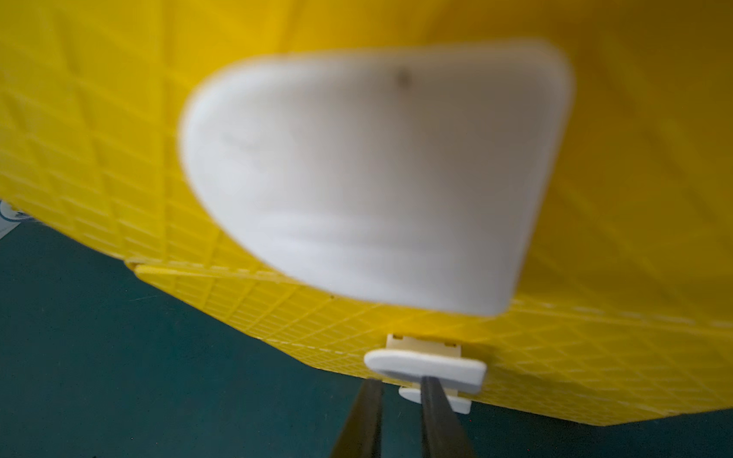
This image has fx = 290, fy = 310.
Operator: How far from the camera would you say the spot at pixel (258,402) is in centimetres? No need to be exact. Number only.
Robot: 21
Operator: How far would I have to move to get from the white drawer handle at (426,368) to the spot at pixel (258,402) in a straight line in centimetres? No need to be exact. Number only.
Robot: 17
Operator: Say how far the spot at pixel (202,339) is from the spot at pixel (160,54). Measure in centimetres. No need to be exact. Number only.
Robot: 26
Operator: what is distance of the spot at pixel (625,416) to the camera
Measure in centimetres. No need to be exact. Number only.
Robot: 12
Operator: Of the two, the white drawer handle at (426,368) and the spot at pixel (160,54), which one is farther back?
Robot: white drawer handle at (426,368)
Operator: For this image, is the spot at pixel (525,430) less than 23 centimetres away from the camera?
Robot: yes
Operator: The spot at pixel (525,430) from the spot at pixel (625,416), distance in centimetres? No need to be exact. Number only.
Robot: 6
Operator: How far away from the viewer does the spot at pixel (108,230) sit in centimetres? No need to be exact. Number only.
Robot: 8
